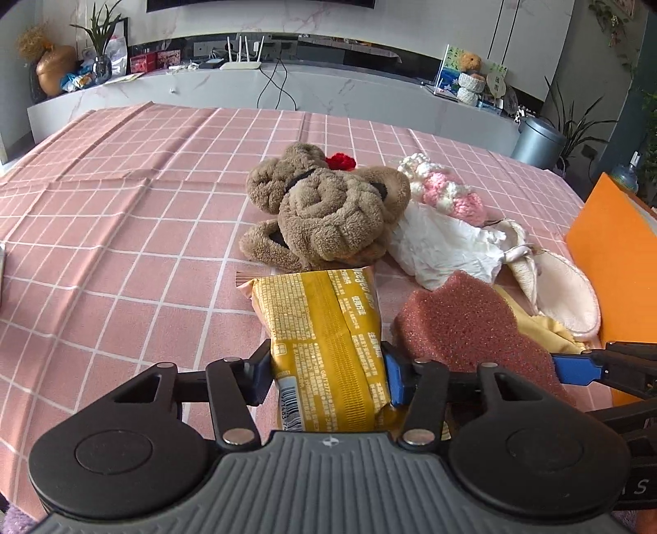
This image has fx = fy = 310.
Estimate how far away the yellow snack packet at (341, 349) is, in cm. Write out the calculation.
Real size ≈ 4.4 cm
Endpoints: (272, 361), (379, 343)
Size in the image = √((379 - 272)² + (361 - 343)²) = 109 px
Depth = focal length × real size / size in the image = 310 × 4.4 / 109 = 12.5 cm
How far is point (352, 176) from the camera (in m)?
0.223
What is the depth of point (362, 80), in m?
1.235
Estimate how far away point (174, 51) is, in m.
1.243
